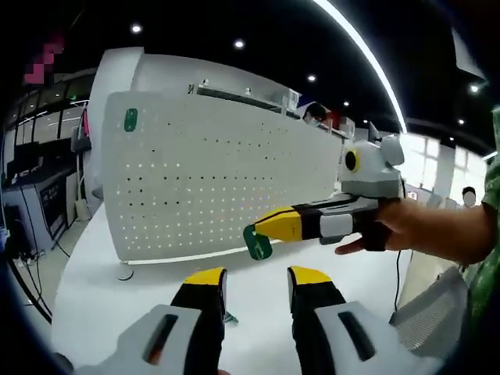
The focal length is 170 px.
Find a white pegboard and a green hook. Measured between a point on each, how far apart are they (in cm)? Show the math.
White pegboard: at (219, 180), depth ≈ 35.1 cm
Green hook: at (257, 242), depth ≈ 16.8 cm
Gap in the image plane ≈ 11.1 cm
Depth gap = 35.1 - 16.8 = 18.3 cm
Total distance = √(gap in the image plane² + depth gap²) = √(11.1² + 18.3²) = 21.4 cm
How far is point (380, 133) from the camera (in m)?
4.462
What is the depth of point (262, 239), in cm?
17.1
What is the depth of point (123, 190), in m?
0.247
